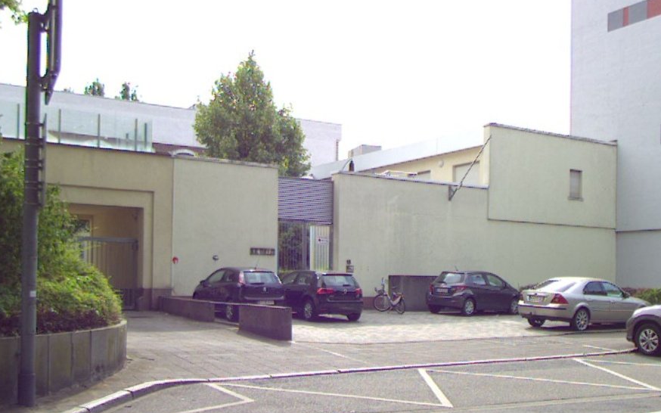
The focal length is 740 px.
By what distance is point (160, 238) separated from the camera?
24142mm

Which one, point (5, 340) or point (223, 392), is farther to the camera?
point (223, 392)

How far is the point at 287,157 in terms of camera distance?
1545 inches

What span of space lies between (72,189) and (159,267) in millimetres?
3626

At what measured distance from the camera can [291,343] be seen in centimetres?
1486

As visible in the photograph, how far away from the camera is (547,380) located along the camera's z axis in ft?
37.6

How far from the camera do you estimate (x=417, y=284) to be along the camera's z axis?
27.2 metres

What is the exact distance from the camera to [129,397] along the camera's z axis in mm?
9180

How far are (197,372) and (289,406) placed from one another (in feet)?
9.67

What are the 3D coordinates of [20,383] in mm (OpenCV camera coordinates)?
(-3644, 1990, 8472)

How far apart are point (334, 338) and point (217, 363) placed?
13.1 feet

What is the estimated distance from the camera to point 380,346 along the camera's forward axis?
48.9ft

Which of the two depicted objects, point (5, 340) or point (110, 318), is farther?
point (110, 318)

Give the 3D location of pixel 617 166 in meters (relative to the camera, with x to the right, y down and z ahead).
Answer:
(13.50, -1.75, 36.00)

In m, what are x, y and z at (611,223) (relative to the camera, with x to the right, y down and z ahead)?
(13.31, 0.81, 36.02)

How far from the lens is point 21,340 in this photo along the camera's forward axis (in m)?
8.55

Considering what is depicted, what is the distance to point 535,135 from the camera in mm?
33505

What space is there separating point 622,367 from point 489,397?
435 cm

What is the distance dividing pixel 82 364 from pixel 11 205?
2.30 meters

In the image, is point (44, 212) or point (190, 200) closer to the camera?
point (44, 212)

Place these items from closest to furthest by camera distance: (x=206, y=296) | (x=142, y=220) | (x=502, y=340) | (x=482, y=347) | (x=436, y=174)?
(x=482, y=347) < (x=502, y=340) < (x=206, y=296) < (x=142, y=220) < (x=436, y=174)

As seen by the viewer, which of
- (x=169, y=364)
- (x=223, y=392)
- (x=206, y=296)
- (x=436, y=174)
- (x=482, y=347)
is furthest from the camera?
(x=436, y=174)

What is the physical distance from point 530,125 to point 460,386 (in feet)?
79.9
